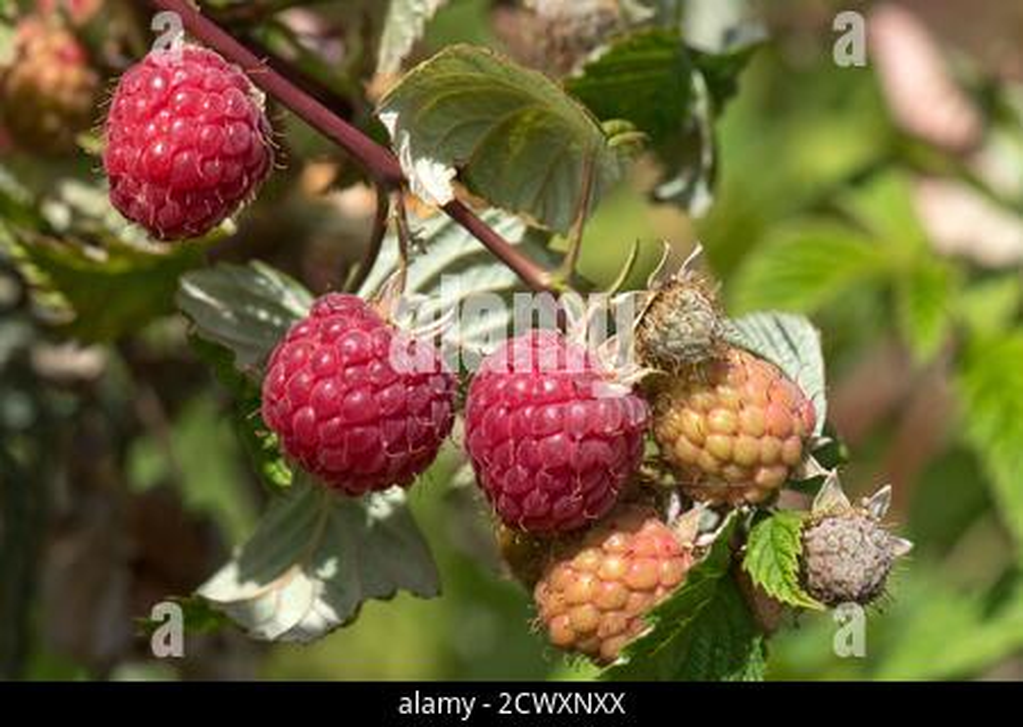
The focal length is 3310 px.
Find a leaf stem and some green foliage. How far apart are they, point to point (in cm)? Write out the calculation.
Leaf stem: at (373, 241), depth ≈ 36.1 cm
Green foliage: at (498, 137), depth ≈ 36.1 cm
Offset in the image plane ≈ 1.8 cm
Depth offset = 36.1 - 36.1 = 0.0 cm
Straight-line distance = √(offset in the image plane² + depth offset²) = √(1.8² + 0.0²) = 1.8 cm
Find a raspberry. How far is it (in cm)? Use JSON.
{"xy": [358, 398], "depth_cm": 34.0}
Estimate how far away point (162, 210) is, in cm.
33.7
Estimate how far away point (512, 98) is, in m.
0.35
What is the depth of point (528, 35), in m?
0.41
